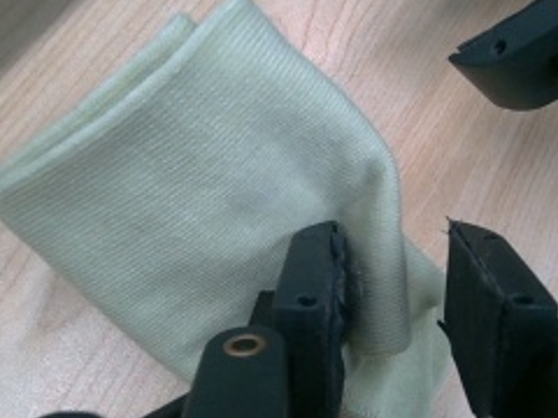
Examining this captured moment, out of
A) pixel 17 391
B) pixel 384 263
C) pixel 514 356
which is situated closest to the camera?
pixel 514 356

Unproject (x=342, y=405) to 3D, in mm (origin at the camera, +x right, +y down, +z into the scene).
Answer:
(15, 46, 114)

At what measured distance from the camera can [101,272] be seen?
10.4 cm

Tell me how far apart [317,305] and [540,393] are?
1.40 inches

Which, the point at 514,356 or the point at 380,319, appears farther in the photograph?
the point at 380,319

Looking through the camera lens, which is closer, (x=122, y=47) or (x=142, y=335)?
(x=142, y=335)

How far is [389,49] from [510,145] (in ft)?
0.151

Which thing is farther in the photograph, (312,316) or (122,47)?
(122,47)

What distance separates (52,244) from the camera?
101 millimetres

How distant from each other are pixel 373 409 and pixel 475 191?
0.068 metres

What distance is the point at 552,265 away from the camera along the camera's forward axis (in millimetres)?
135

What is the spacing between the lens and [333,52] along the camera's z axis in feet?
0.483

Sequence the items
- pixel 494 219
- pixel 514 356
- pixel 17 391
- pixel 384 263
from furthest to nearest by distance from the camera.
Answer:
1. pixel 494 219
2. pixel 17 391
3. pixel 384 263
4. pixel 514 356

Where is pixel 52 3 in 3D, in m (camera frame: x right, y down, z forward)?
(-0.058, -0.053, 0.142)

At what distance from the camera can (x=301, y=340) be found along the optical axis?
0.071m

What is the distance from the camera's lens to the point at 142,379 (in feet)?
0.385

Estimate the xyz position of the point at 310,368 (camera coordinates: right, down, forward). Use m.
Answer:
(0.005, 0.023, 0.071)

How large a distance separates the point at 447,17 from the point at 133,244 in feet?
0.385

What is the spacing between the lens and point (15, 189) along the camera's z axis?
0.082 m

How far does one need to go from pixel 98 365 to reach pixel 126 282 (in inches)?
1.02

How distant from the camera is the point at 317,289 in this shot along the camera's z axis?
0.074 meters

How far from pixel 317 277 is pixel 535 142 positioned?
0.340 feet

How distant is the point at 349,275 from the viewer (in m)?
0.096
